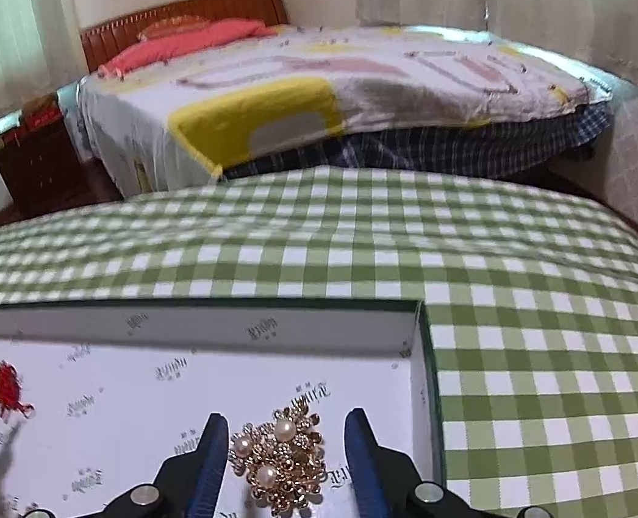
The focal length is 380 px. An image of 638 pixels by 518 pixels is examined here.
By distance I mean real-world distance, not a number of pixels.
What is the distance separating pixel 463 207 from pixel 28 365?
0.378 meters

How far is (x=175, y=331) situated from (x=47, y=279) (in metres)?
0.185

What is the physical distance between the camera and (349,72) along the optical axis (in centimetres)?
51.1

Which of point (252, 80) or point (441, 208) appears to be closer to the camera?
point (441, 208)

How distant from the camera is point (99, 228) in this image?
1.094ft

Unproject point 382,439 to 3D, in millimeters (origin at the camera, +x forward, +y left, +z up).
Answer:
(144, -29, -76)

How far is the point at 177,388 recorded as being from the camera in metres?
0.172

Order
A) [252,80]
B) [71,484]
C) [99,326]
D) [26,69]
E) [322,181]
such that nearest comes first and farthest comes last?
[71,484] < [99,326] < [322,181] < [252,80] < [26,69]

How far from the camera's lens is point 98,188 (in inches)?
71.16

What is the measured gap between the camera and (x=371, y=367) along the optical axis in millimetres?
175

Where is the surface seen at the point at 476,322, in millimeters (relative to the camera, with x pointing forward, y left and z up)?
(195, -89, -32)

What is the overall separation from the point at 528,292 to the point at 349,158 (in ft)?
1.124

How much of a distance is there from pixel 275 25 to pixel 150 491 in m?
2.825

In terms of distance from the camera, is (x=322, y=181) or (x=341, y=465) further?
(x=322, y=181)

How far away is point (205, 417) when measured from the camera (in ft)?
0.517

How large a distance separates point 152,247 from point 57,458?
16.7cm

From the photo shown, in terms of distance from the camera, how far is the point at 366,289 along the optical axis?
216mm

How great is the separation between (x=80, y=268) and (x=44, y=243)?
11.0 centimetres

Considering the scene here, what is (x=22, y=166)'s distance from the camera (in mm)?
1495

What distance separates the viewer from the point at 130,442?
14.7cm

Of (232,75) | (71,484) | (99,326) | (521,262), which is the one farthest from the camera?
(232,75)

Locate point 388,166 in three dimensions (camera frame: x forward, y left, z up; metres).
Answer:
(0.546, -0.105, 0.141)

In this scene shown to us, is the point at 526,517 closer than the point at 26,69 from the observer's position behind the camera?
Yes
